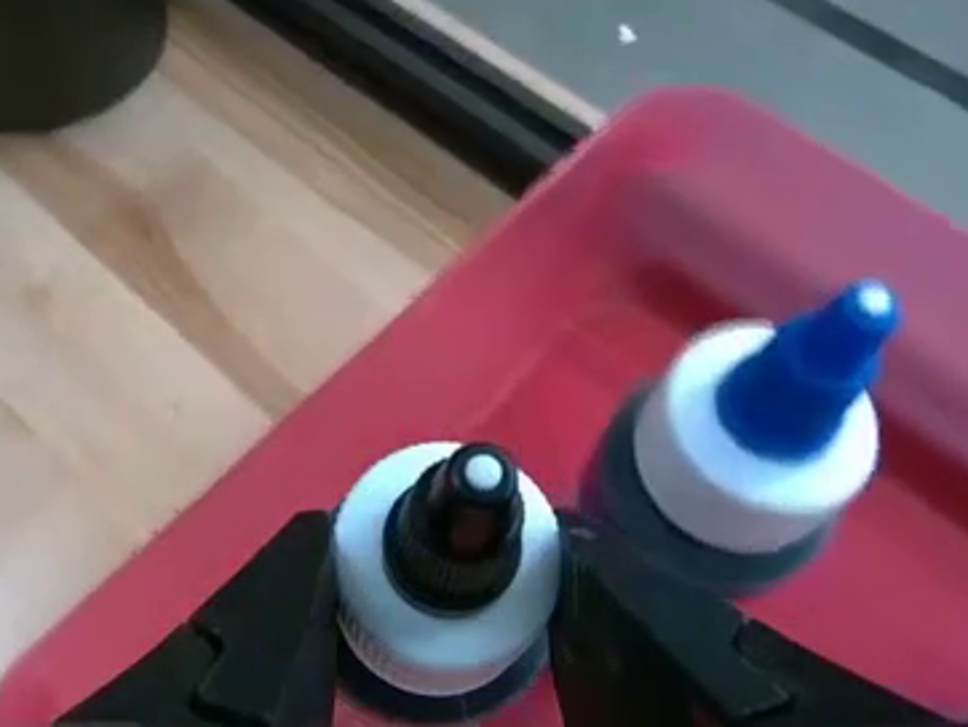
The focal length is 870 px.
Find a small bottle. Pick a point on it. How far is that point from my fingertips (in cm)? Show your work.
Where the fingertips would meet: at (450, 546), depth ≈ 10.9 cm
Small bottle: at (734, 461), depth ≈ 10.8 cm
Forward = object depth - fingertip depth = 10.8 - 10.9 = -0.1 cm
Right of the fingertips ≈ 3.5 cm
Down from the fingertips ≈ -1.1 cm
Distance = √(forward² + right² + down²) = √((-0.1)² + 3.5² + (-1.1)²) = 3.7 cm
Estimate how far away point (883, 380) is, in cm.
19.4
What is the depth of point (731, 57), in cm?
143.5
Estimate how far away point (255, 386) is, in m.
0.222
